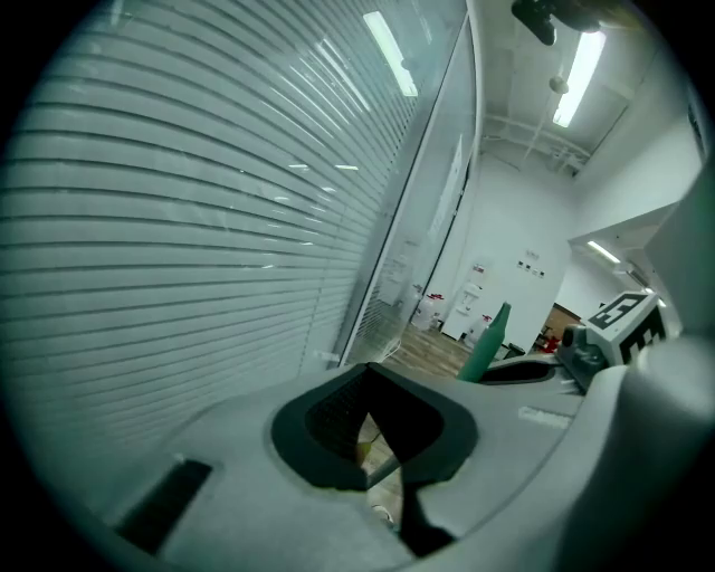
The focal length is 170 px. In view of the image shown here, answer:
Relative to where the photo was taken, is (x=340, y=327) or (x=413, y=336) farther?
(x=413, y=336)

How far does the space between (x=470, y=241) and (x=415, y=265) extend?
2.067 meters

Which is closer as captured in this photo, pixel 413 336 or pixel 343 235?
pixel 343 235

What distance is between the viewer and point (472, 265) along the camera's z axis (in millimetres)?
2403

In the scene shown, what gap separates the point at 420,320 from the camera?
7.733 feet

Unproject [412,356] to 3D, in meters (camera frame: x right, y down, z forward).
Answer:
(0.493, 0.747, 1.577)

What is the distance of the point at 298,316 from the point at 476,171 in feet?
11.203

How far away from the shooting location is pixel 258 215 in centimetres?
18.5

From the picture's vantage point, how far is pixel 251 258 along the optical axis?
0.662ft

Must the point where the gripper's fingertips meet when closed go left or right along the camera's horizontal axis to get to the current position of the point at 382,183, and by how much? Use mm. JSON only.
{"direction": "right", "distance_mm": 39}

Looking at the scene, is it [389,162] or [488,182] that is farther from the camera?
[488,182]

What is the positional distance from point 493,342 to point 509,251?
9.820 ft

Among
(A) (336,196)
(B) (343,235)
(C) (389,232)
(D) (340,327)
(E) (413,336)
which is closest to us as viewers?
(A) (336,196)

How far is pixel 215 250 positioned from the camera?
0.511 feet

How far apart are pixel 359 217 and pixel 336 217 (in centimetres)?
7.5

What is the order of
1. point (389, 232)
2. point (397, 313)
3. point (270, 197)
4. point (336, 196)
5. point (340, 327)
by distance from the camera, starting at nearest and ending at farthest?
point (270, 197)
point (336, 196)
point (389, 232)
point (340, 327)
point (397, 313)

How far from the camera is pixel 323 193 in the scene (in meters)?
0.256

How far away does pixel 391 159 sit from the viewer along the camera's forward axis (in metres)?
0.365

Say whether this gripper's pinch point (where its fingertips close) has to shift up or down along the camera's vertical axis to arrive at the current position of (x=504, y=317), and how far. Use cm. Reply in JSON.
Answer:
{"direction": "up", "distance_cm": 2.3}

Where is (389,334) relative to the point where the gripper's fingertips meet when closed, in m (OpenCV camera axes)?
(0.191, 0.350, 1.155)

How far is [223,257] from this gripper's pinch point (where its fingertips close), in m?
0.203

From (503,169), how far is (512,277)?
1.830 metres

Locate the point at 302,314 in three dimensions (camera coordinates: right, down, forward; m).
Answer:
(-0.129, 0.067, 0.340)

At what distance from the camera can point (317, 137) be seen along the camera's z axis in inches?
7.65

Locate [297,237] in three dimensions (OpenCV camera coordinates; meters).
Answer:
(-0.105, -0.072, 0.254)

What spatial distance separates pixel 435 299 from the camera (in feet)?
7.648

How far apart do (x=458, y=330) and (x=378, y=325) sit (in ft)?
6.768
